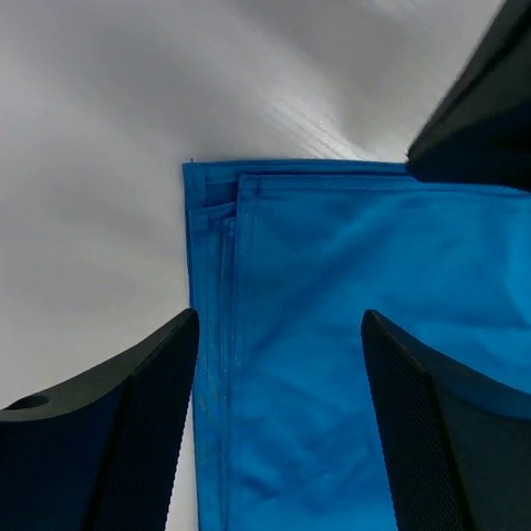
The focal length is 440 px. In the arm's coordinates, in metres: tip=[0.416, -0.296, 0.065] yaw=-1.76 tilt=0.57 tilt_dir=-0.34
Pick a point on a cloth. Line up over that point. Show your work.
Cloth: at (517, 282)
Where the gripper would land: (268, 272)
Error right in the image ≈ 0.124 m
Error up in the image ≈ -0.010 m
Image right, in the arm's axes = (cos(yaw), sin(yaw)) = (cos(-1.76), sin(-1.76)) = (-0.188, -0.982)
Image up, in the arm's axes = (-sin(yaw), cos(yaw)) = (0.982, -0.188)
Move = error right · image right + error up · image up = 0.124 · (-0.188, -0.982) + (-0.010) · (0.982, -0.188) = (-0.033, -0.120) m
Target = tip + move = (0.416, -0.296) + (-0.033, -0.120) = (0.383, -0.416) m
Length of the move = √((-0.033)² + (-0.120)²) = 0.124 m
Lined up before moving (within 0.02 m)? 0.124 ≥ 0.02, so no
